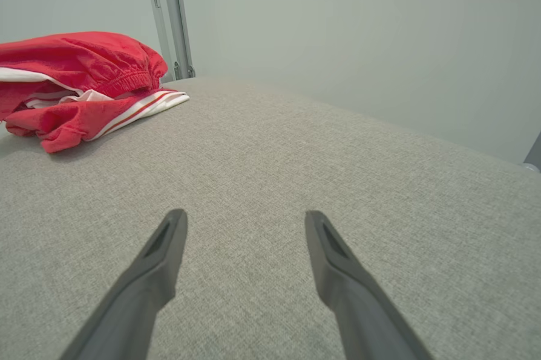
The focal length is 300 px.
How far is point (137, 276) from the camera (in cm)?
7.8
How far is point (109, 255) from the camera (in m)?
0.19
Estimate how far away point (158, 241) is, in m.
0.09
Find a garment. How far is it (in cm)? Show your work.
Position in the image: (67, 85)
Endpoints: (47, 151), (49, 35)
Apparent size = √((49 - 47)² + (151 - 35)²) = 116 px
Actual size ≈ 12.0 cm
Depth = focal length × actual size / apparent size = 300 × 12.0 / 116 = 31.0 cm
